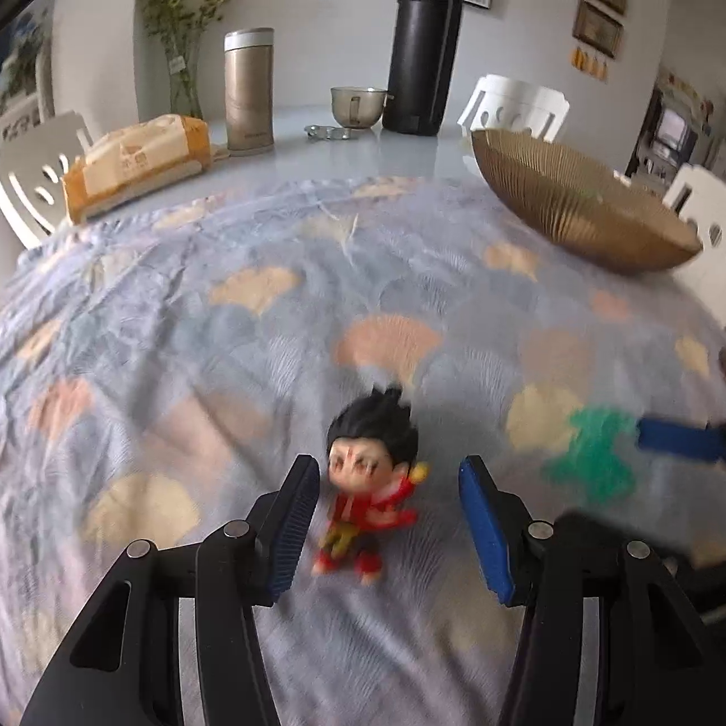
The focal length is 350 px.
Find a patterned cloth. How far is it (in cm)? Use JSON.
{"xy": [221, 348], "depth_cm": 16.2}
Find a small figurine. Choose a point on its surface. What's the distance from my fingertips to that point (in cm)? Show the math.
Where the fingertips would meet: pixel (384, 465), depth ≈ 13.1 cm
Small figurine: pixel (373, 483), depth ≈ 10.8 cm
Ahead = object depth - fingertip depth = 10.8 - 13.1 = -2.3 cm
Right of the fingertips ≈ -0.4 cm
Down from the fingertips ≈ 0.0 cm
Distance = √(ahead² + right² + down²) = √((-2.3)² + (-0.4)² + 0.0²) = 2.3 cm
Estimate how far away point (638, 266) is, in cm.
22.1
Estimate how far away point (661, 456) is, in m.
0.145
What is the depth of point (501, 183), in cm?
24.4
